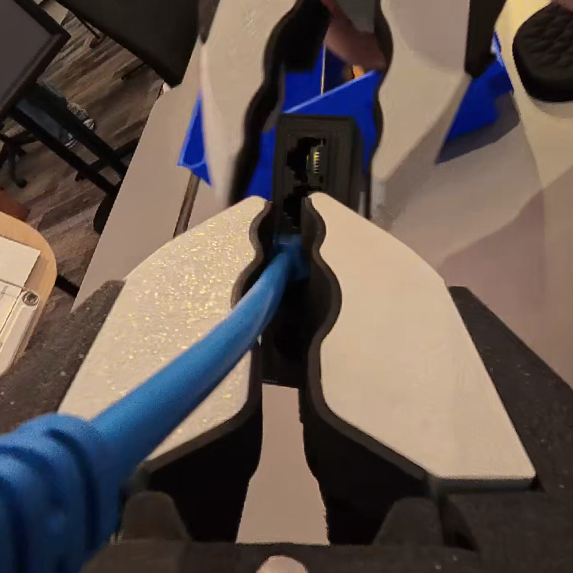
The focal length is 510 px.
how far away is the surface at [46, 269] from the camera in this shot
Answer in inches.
About 17.3 inches.
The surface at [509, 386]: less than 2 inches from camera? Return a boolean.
false
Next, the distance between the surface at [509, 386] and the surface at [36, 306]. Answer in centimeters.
Estimated: 40.4 centimeters.
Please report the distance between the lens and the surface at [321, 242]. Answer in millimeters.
Estimated at 107 millimeters.
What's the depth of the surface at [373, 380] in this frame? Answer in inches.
3.1 inches.
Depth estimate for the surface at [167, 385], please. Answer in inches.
Around 2.7 inches.
